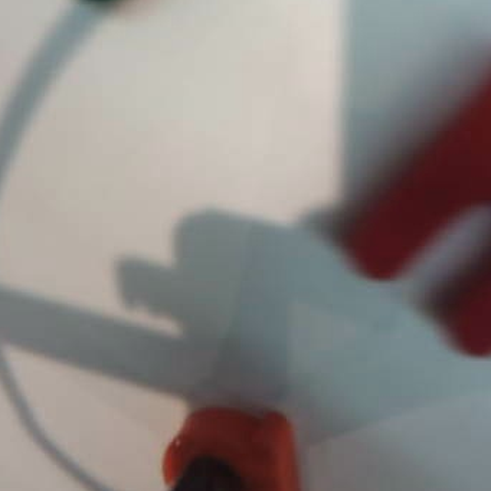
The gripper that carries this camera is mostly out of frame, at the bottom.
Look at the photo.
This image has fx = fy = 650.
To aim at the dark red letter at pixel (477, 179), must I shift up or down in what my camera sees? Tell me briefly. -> Looks like up.
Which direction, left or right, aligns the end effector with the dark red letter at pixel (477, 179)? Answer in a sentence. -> For the dark red letter at pixel (477, 179), it's right.
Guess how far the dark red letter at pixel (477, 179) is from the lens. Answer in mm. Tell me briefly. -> Close to 65mm.
